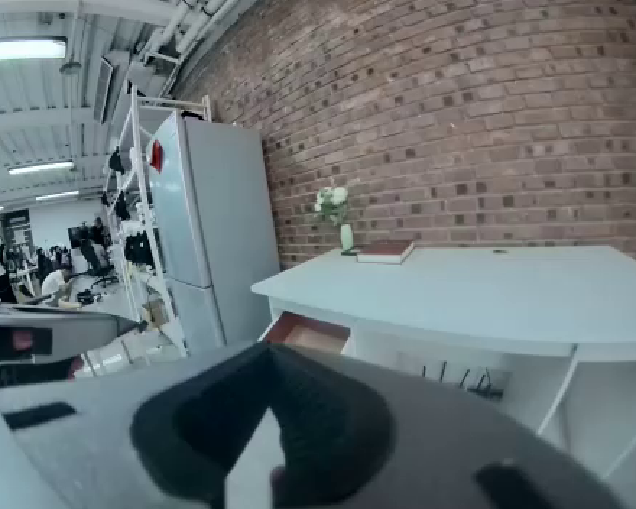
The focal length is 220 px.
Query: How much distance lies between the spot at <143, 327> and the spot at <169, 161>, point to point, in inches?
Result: Close to 60.4 inches.
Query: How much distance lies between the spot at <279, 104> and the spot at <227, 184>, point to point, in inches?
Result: Close to 22.8 inches.
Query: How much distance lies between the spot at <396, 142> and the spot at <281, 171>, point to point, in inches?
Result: Close to 25.9 inches.
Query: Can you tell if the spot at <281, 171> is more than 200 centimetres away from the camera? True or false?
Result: false
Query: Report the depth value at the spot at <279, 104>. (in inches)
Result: Close to 42.5 inches.
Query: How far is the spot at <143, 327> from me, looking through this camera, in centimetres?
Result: I'd say 149.1 centimetres.
